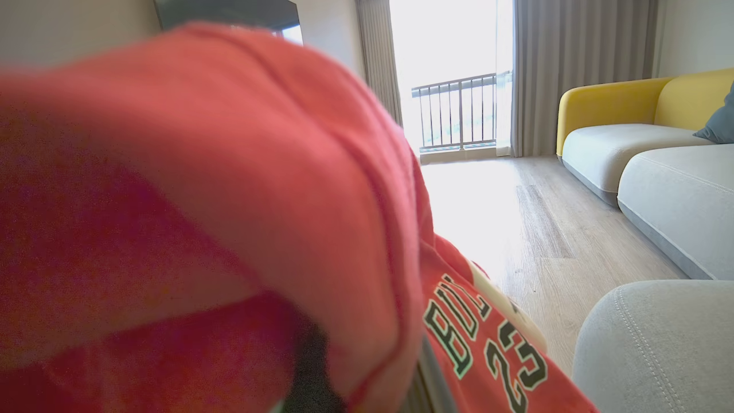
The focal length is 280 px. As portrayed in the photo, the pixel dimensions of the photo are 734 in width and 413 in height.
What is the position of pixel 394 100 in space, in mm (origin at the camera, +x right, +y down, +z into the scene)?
(355, -1286, 3480)

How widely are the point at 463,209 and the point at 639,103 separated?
1559 mm

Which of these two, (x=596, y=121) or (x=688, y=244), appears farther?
(x=596, y=121)

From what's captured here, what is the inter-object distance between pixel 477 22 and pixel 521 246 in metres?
2.909

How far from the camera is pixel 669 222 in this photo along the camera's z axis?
0.933m

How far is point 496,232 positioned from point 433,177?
4.715 ft

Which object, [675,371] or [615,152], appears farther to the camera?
[615,152]

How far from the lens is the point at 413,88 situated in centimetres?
356.1

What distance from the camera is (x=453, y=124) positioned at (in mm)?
3525

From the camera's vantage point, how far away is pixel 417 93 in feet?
11.674

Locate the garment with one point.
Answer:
[229, 201]

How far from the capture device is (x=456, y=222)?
5.418 ft

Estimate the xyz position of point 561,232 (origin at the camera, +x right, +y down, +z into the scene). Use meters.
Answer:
(0.923, 0.126, 1.332)

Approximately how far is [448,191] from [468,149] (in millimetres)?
1448

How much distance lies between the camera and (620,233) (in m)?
1.244

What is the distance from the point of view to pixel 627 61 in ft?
8.512

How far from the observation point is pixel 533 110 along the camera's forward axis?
3.016m

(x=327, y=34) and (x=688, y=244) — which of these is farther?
(x=327, y=34)
